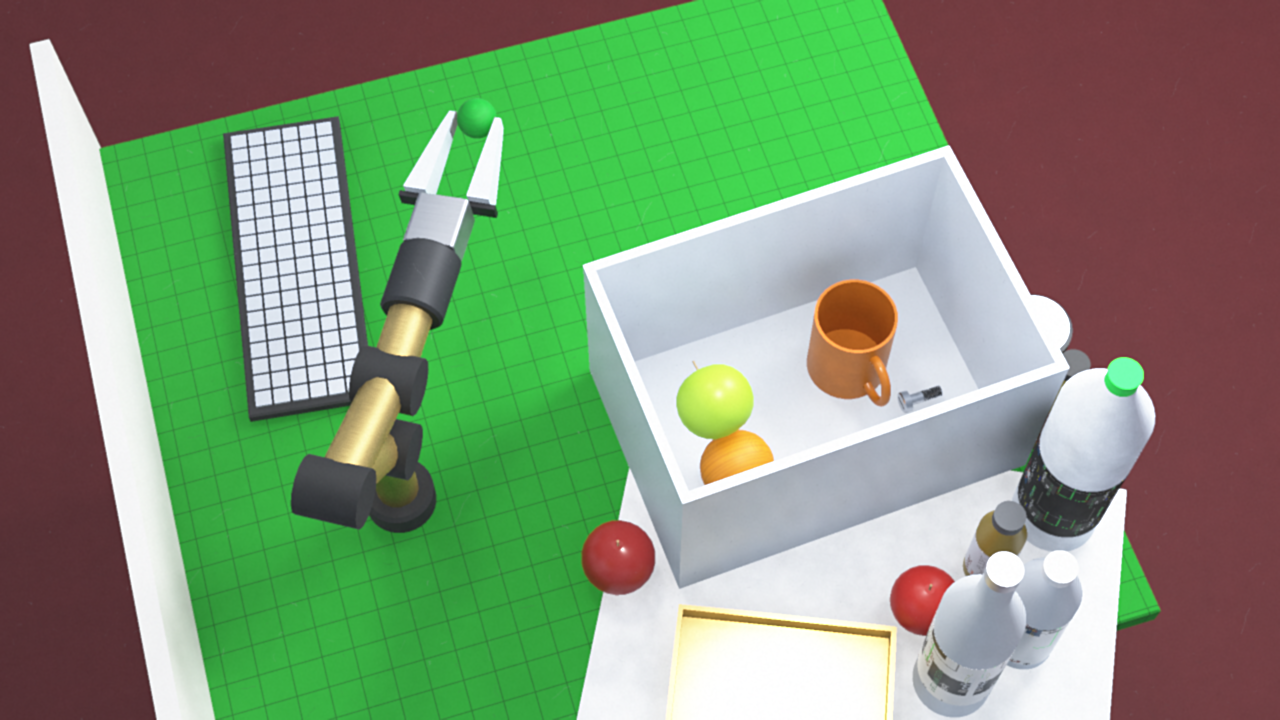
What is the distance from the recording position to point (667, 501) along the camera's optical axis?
1705mm

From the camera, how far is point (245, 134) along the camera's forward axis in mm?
2047

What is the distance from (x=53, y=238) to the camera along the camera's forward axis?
2981mm

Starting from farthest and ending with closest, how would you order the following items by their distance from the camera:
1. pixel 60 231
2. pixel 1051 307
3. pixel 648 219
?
pixel 60 231 > pixel 648 219 > pixel 1051 307

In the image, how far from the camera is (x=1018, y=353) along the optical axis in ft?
5.804

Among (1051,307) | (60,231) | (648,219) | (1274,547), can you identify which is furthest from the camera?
(60,231)

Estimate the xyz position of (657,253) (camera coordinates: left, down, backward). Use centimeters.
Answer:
(-1.7, -10.1, -174.7)

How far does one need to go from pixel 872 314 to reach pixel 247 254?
67.1 centimetres

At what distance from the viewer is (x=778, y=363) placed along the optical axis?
192.9 cm

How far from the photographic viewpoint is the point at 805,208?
1777mm

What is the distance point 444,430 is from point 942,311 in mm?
539

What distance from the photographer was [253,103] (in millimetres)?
3100

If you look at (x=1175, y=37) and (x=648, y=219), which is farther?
(x=1175, y=37)

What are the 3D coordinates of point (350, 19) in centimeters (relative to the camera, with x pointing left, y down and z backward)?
(50.2, -59.0, -318.0)

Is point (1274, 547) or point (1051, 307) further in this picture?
point (1274, 547)

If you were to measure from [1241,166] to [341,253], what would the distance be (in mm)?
1702

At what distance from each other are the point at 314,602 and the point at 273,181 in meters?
0.489

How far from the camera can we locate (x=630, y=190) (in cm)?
203.1

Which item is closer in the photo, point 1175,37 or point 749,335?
point 749,335

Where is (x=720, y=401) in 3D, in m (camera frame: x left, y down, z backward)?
(-0.078, 0.040, -1.770)

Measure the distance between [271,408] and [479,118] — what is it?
375mm

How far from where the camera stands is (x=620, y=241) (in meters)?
2.002

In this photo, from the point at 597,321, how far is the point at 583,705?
1.213 feet
